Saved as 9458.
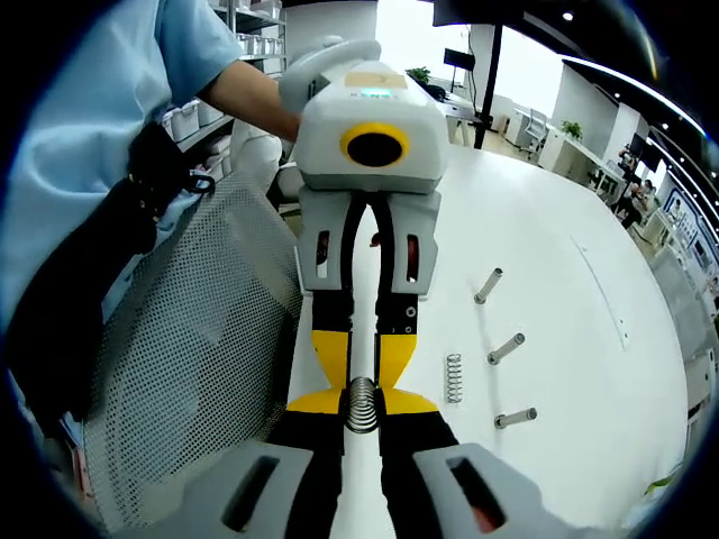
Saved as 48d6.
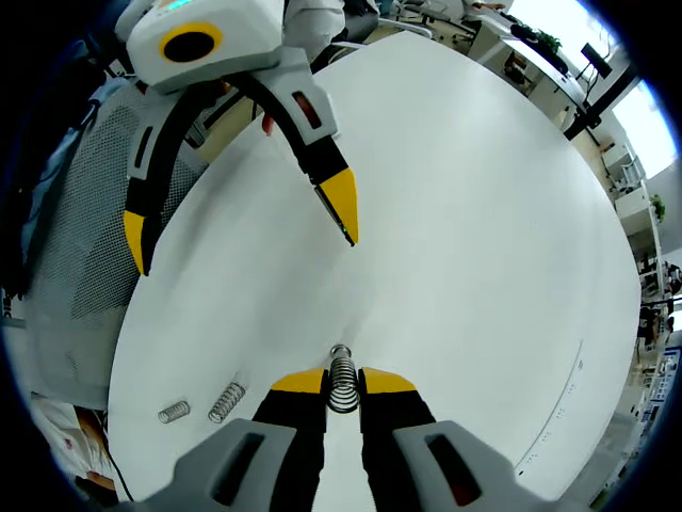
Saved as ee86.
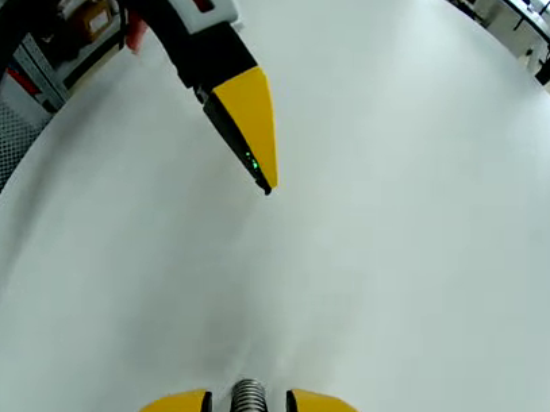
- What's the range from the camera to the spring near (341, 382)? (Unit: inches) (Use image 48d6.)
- 4.0 inches.
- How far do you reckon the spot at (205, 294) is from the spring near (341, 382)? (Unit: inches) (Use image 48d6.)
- 6.0 inches.
